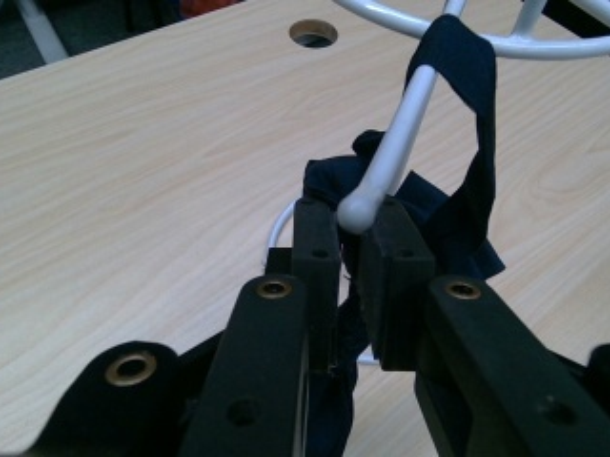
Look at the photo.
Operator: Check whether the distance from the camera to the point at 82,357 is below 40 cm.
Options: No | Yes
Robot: Yes
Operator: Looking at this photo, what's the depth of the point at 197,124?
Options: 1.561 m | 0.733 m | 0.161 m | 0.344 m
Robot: 0.344 m
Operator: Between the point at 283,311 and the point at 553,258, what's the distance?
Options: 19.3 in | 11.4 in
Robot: 11.4 in
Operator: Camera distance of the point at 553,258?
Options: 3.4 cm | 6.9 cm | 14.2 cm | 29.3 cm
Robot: 29.3 cm
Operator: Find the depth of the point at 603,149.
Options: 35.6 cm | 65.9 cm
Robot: 35.6 cm
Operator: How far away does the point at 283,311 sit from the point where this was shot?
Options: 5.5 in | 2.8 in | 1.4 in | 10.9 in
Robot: 2.8 in
